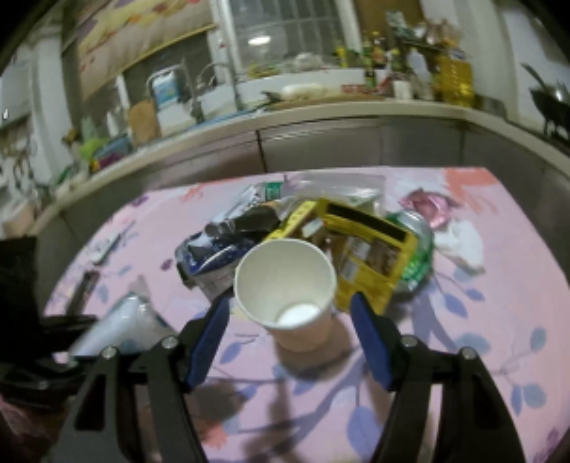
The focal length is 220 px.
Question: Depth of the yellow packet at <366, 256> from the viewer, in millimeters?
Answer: From the look of it, the yellow packet at <366, 256> is 162 mm from the camera.

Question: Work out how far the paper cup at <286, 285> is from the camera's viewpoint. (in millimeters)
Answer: From the look of it, the paper cup at <286, 285> is 185 mm from the camera.

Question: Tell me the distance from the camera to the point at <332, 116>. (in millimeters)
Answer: From where the picture was taken, the point at <332, 116> is about 574 mm away.

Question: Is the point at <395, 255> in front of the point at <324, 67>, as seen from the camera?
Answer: yes

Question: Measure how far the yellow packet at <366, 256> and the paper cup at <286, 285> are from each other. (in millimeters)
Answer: The distance from the yellow packet at <366, 256> to the paper cup at <286, 285> is 71 mm.

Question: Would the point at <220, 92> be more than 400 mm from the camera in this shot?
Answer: yes

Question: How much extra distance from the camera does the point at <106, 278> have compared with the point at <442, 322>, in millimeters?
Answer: Subtracting the depth of the point at <442, 322> from that of the point at <106, 278> gives 163 mm.

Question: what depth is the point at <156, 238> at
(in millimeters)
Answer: The camera is separated from the point at <156, 238> by 385 mm.

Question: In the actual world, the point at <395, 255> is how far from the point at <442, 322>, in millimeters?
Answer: A straight line from the point at <395, 255> to the point at <442, 322> would be 95 mm long.

